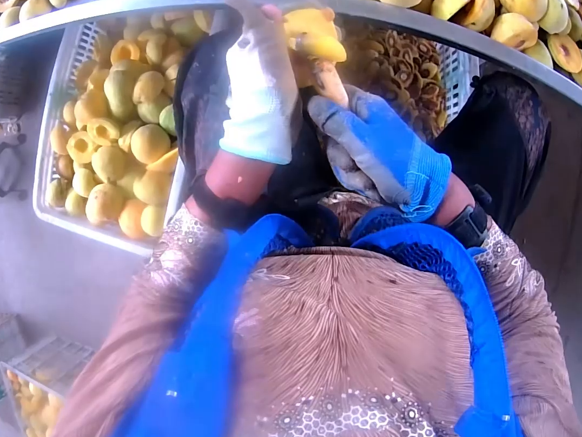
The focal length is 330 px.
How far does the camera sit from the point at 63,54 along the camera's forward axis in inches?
19.95

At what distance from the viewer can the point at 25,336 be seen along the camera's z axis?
970 millimetres

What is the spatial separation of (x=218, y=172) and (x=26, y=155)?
0.974 meters

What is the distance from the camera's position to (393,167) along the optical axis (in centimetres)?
25.3

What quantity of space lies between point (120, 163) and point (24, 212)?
2.173 feet

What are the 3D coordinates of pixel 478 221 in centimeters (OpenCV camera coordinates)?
(16.7, -0.2, 26.3)

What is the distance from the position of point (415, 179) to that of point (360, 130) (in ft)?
0.190

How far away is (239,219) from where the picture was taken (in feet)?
0.947

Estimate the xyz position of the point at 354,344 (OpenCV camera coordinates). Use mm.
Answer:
(42, 76, 194)

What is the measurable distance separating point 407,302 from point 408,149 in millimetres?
118

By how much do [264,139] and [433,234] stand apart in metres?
0.145

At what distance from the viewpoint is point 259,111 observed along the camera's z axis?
0.805 feet

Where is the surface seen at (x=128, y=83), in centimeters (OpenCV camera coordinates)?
(-26.9, -24.3, 49.2)

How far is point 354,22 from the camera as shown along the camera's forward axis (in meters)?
0.591

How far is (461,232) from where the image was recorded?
267 millimetres

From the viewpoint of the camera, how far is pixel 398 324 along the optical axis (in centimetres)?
20.5

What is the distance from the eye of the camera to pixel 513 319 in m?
0.265
